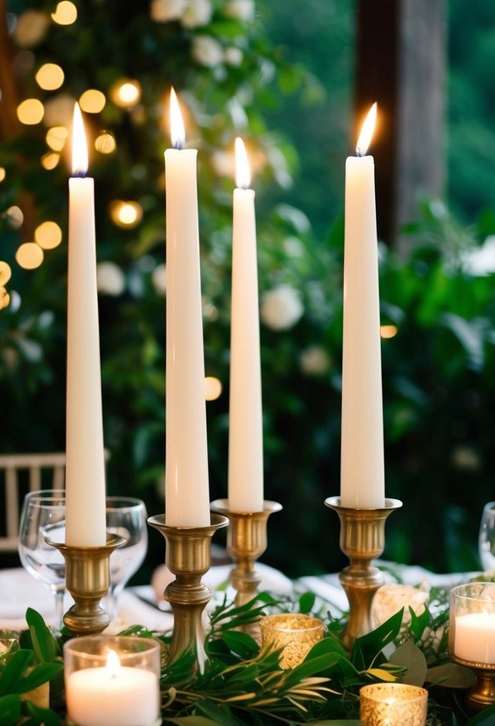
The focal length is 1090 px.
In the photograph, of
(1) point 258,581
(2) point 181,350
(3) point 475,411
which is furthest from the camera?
(3) point 475,411

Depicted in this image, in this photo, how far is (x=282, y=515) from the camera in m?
2.92

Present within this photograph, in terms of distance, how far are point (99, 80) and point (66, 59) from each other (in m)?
0.11

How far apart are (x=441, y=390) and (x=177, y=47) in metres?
1.09

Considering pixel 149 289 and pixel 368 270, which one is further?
pixel 149 289

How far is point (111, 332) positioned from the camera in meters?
2.83

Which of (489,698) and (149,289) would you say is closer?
(489,698)

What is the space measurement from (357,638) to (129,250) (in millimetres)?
1887

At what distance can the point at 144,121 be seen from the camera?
9.17 ft

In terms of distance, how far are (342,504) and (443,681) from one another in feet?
0.62

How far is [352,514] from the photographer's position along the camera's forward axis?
3.32 ft

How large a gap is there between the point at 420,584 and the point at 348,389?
296mm

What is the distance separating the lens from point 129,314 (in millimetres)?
2782

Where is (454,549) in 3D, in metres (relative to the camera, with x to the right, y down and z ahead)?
(0.50, 0.46, 2.68)

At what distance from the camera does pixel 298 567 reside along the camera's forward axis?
288 cm

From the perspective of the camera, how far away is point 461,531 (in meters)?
2.71

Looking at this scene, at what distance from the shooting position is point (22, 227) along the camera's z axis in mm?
3071

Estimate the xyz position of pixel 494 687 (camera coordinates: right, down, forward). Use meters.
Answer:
(0.22, 0.29, 0.99)

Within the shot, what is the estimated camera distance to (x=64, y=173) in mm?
2752

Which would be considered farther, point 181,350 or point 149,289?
point 149,289

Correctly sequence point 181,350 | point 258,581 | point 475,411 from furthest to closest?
point 475,411 → point 258,581 → point 181,350

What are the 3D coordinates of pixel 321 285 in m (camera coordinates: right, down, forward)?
(0.20, -0.20, 2.91)

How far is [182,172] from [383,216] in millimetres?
2167
